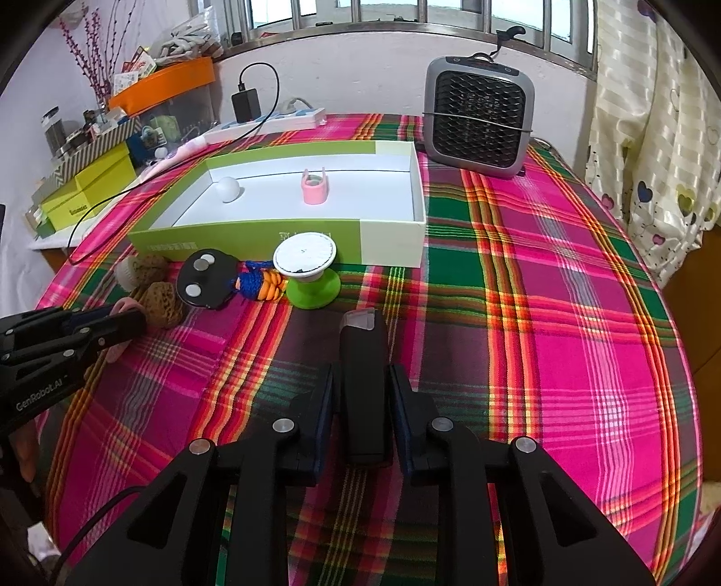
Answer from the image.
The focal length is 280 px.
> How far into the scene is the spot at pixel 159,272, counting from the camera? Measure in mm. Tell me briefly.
It's roughly 169 mm from the lens.
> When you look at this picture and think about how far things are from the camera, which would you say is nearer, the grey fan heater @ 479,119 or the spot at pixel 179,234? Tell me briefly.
Pretty sure it's the spot at pixel 179,234.
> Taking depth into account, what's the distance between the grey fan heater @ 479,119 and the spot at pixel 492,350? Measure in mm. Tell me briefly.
They're about 225 mm apart.
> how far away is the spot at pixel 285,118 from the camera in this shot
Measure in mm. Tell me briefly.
Close to 390 mm.
